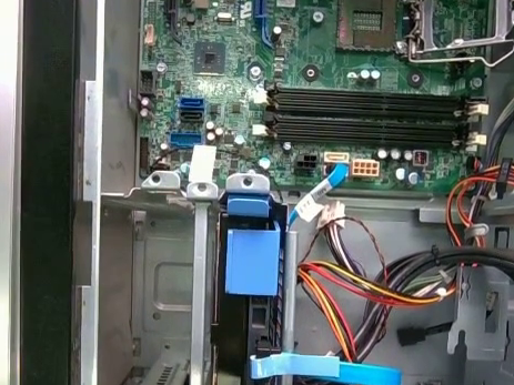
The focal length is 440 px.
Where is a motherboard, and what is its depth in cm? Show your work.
Position in the image: (292, 76)
Endpoints: (140, 77), (484, 90)
Span in pixels = √((484 − 140)² + (90 − 77)²) = 344 px
Actual span ≈ 24.3 cm
Distance from the camera = focal length × actual span / span in pixels = 440 × 24.3 / 344 = 31.1 cm
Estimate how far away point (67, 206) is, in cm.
15.7
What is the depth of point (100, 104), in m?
0.161
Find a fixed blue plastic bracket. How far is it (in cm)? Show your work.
Position in the image: (324, 367)
Endpoints: (251, 364), (401, 375)
Span in pixels = √((401 − 251)² + (375 − 364)²) = 150 px
Actual span ≈ 6.0 cm
Distance from the camera = focal length × actual span / span in pixels = 440 × 6.0 / 150 = 17.6 cm
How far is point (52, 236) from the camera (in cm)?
15.7
